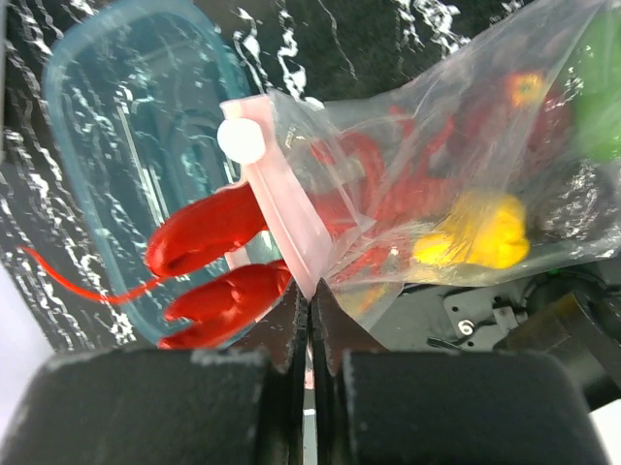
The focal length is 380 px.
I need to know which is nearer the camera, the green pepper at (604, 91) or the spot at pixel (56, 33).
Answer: green pepper at (604, 91)
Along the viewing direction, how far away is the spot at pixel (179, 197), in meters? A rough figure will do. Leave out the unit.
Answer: 0.48
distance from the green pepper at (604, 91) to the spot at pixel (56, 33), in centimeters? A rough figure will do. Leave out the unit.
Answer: 60
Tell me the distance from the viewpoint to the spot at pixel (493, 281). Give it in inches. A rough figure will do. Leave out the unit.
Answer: 13
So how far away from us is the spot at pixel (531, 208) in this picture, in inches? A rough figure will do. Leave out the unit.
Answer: 12
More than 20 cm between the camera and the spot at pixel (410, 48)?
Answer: Yes.
